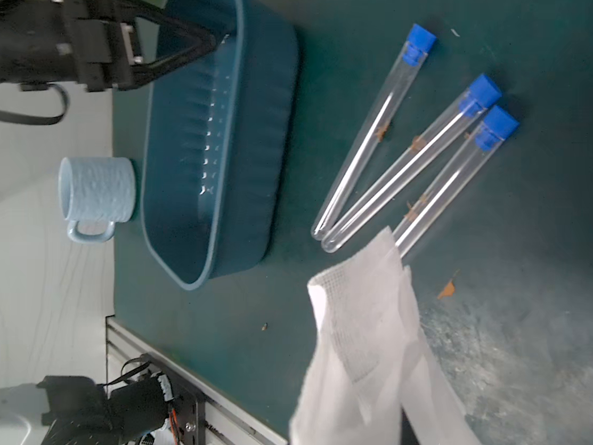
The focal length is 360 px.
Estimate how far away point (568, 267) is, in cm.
17.5
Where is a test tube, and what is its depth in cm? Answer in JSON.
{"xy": [420, 41], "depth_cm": 21.9}
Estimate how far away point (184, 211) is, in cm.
40.6
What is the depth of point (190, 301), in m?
0.452
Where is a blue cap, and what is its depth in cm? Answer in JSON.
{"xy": [498, 123], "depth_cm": 18.8}
